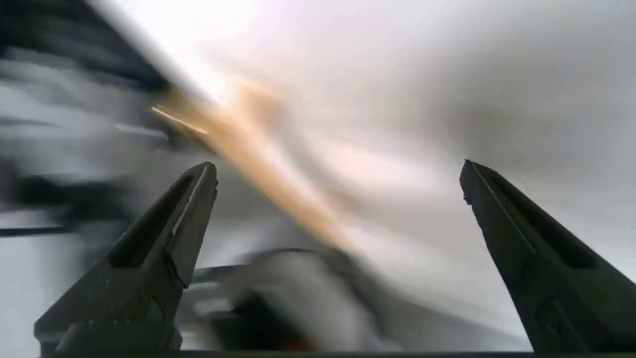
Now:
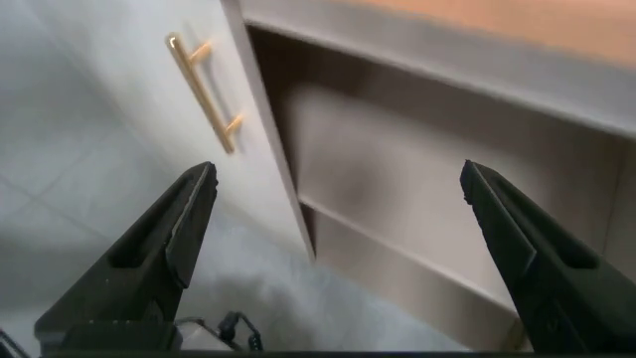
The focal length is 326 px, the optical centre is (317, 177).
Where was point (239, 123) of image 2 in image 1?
out of view
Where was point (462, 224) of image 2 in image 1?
out of view
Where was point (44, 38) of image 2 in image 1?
out of view
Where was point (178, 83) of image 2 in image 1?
out of view
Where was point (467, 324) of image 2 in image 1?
out of view
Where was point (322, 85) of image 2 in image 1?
out of view
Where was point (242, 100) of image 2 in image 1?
out of view
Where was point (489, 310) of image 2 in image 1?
out of view
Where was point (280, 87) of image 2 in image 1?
out of view
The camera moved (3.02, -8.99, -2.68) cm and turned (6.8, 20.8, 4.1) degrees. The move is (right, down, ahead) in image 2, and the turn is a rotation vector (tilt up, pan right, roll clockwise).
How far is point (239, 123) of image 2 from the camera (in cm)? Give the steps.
Match in image 1: out of view, so can't triangulate
Depth ≈ 37.4 cm
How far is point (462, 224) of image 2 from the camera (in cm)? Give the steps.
Match in image 1: out of view, so can't triangulate
Depth ≈ 45.3 cm
